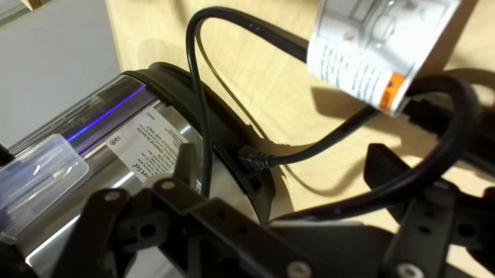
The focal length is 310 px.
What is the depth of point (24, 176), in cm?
24.4
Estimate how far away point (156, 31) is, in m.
0.33
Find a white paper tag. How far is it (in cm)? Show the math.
Pixel: (145, 142)
Endpoints: (127, 167), (171, 124)
Size in the image = √((171 − 127)² + (167 − 124)²) = 62 px
Physical size ≈ 5.3 cm
Distance = focal length × physical size ÷ size in the image = 310 × 5.3 ÷ 62 = 26.5 cm
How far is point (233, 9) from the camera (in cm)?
21.2
